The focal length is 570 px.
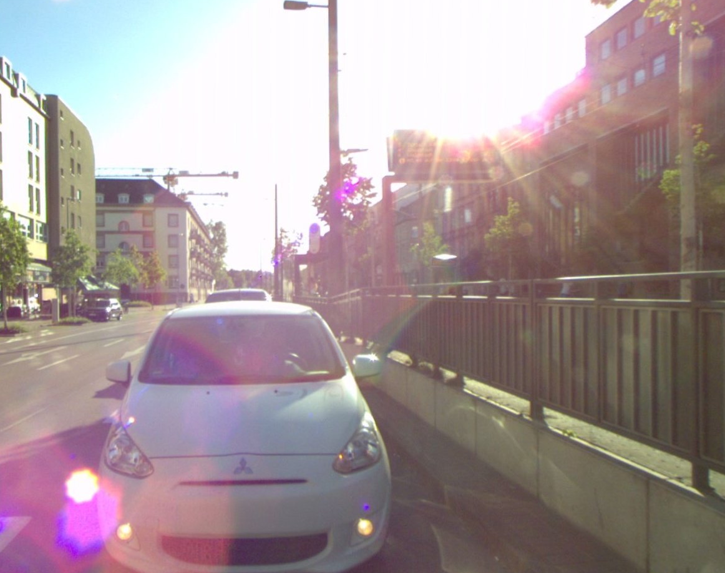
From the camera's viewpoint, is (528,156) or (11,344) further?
(528,156)

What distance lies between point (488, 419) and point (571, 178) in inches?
2084

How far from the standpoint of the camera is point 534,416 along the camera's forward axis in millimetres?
4210

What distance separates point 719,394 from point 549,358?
130 cm

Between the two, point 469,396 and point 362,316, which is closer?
point 469,396

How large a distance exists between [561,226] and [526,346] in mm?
55452

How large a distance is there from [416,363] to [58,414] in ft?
16.6

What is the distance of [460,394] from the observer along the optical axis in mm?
5582

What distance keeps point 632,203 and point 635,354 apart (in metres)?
47.5

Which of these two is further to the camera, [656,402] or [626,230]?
[626,230]

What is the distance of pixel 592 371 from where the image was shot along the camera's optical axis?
11.9 ft

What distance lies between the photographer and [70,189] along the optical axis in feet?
163

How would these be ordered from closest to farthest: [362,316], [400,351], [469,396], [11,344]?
[469,396] → [400,351] → [362,316] → [11,344]

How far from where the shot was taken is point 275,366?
14.9ft

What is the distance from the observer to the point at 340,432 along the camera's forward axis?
3.20m

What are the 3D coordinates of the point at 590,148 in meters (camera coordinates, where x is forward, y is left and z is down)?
(51.76, -17.54, -11.08)

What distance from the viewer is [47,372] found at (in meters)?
11.6

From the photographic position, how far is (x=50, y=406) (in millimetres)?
8018

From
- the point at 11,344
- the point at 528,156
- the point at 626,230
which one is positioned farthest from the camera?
the point at 528,156

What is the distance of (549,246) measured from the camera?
5234 cm

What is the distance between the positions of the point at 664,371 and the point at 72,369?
40.9ft

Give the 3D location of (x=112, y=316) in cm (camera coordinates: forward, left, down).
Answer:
(3781, 1804, 216)

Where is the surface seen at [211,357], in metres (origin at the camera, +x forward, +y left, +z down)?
(4.71, 1.33, 0.61)
